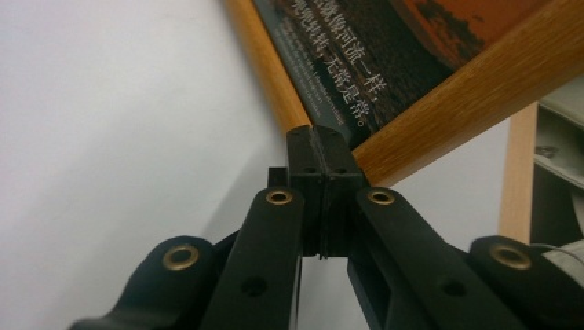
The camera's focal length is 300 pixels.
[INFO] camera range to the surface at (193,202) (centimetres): 12
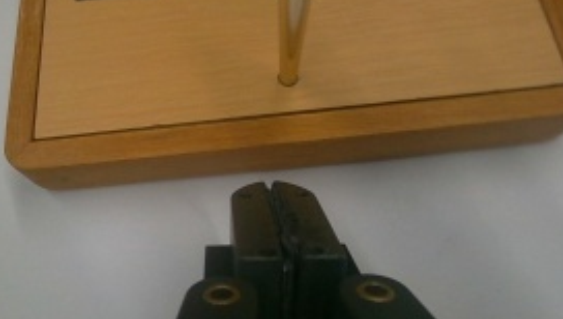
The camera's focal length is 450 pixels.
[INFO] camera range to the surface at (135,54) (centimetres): 14
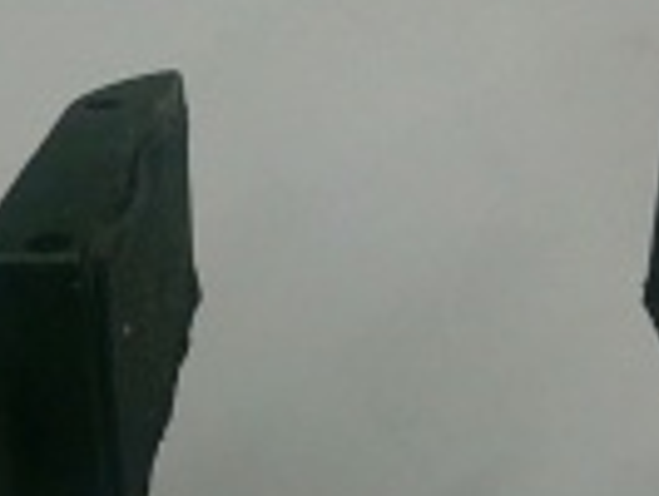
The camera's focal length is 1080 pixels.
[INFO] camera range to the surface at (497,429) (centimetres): 16
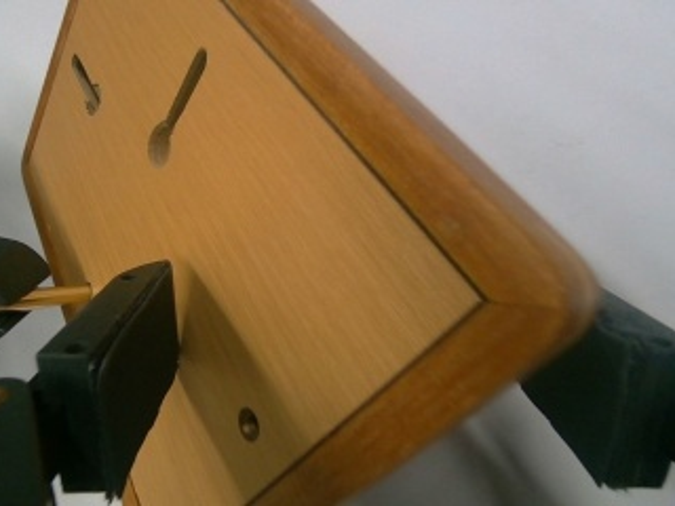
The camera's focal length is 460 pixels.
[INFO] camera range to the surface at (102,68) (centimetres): 14
